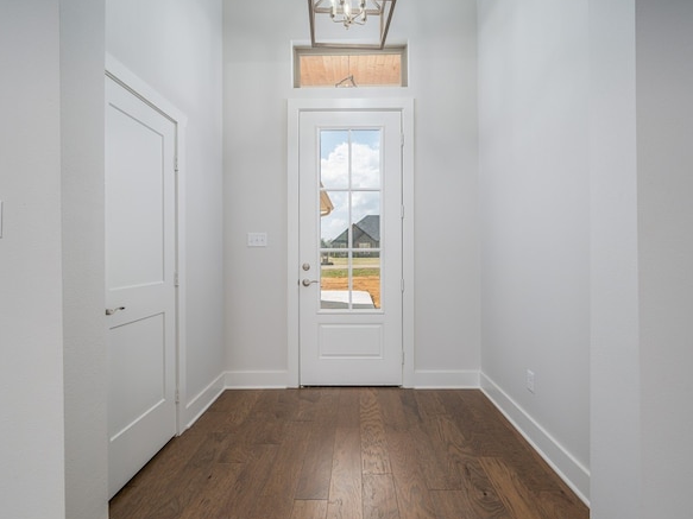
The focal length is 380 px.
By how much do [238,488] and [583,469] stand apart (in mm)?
1527

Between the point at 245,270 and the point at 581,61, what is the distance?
8.26 ft

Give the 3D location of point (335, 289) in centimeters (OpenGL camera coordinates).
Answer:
(-8, -24, -306)

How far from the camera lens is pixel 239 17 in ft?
9.83

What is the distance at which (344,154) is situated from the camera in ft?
9.93

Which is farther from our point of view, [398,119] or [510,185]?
[398,119]

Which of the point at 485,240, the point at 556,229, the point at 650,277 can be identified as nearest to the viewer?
the point at 650,277

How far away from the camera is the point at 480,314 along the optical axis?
3.01m

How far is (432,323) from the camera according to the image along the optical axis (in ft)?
9.97

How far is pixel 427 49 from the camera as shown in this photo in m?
2.97

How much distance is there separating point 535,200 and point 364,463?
1676 millimetres

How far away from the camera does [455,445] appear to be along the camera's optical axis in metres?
2.10

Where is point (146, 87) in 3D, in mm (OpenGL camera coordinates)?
(-1007, 871, -1902)

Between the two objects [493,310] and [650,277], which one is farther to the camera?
[493,310]

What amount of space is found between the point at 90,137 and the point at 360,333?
226cm

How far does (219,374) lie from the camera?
2.95 metres

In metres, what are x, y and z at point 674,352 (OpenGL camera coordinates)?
(0.96, -0.27, -1.11)

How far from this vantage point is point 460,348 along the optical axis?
3.03 meters

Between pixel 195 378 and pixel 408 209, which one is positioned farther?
pixel 408 209

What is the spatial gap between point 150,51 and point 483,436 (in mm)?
2802

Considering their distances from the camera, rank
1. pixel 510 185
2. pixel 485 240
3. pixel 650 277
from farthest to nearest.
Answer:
pixel 485 240 → pixel 510 185 → pixel 650 277

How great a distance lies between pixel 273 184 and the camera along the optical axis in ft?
9.95

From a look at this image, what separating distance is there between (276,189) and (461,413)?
2.13 meters
